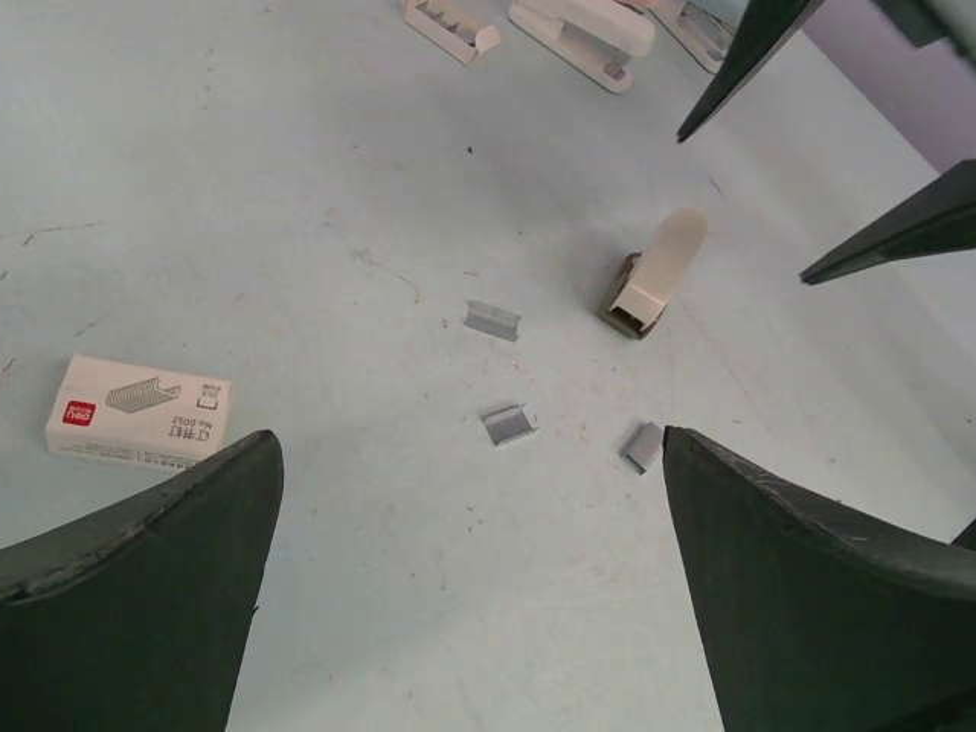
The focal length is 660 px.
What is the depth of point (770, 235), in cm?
46.3
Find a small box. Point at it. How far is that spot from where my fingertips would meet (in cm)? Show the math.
Where the fingertips would meet: at (472, 446), depth ≈ 14.9 cm
Small box: at (141, 415), depth ≈ 22.6 cm
Forward = object depth - fingertip depth = 22.6 - 14.9 = 7.7 cm
Right of the fingertips ≈ -11.6 cm
Down from the fingertips ≈ -0.1 cm
Total distance = √(forward² + right² + down²) = √(7.7² + (-11.6)² + (-0.1)²) = 13.9 cm
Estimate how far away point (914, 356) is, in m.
0.45
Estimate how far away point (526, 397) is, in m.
0.31
